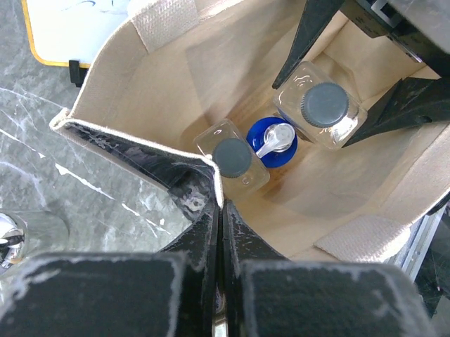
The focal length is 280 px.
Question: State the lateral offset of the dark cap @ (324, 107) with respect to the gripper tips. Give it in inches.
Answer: Around 3.0 inches to the right.

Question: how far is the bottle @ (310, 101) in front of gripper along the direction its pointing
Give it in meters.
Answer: Still 0.100 meters.

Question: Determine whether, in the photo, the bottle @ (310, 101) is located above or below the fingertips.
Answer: The bottle @ (310, 101) appears above the fingertips in the photo.

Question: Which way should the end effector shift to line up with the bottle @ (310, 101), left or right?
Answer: For the bottle @ (310, 101), it's right.

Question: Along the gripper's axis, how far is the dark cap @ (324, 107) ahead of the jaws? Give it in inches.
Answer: 3.8 inches more.

